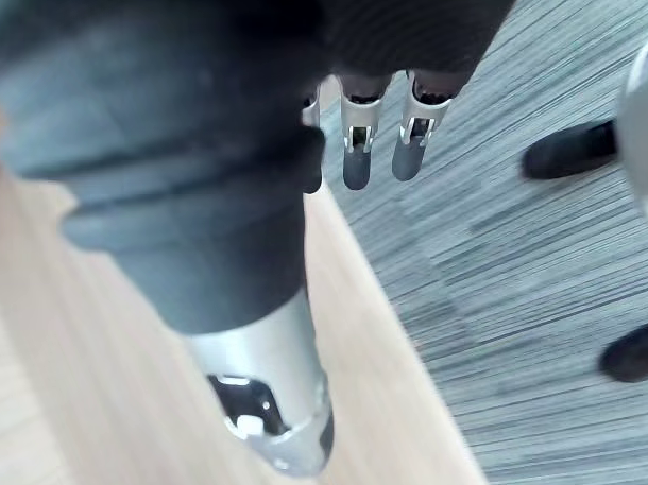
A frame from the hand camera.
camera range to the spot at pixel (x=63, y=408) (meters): 0.375
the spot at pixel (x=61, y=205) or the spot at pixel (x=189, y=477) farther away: spot at pixel (x=61, y=205)
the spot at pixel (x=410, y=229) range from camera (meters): 0.628
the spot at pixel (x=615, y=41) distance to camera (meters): 0.461
